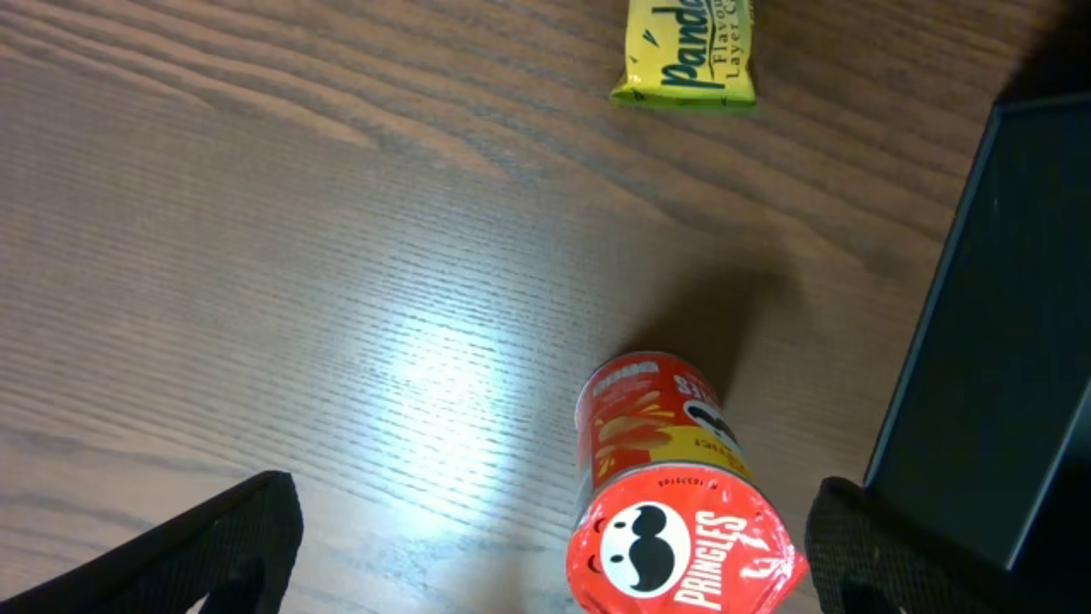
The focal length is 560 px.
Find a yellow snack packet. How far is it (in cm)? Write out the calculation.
Location: (687, 34)
Opposite edges: (628, 54), (749, 54)
Size in pixels = 749 - 628 = 121 px
Physical size: about 4.6 cm
Distance from the camera = focal length * physical size / size in pixels = 560 * 4.6 / 121 = 21.3 cm
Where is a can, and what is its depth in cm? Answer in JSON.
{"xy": [679, 546], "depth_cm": 17.5}
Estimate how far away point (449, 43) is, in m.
0.228
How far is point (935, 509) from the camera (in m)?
0.222
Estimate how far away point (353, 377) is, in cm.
27.4
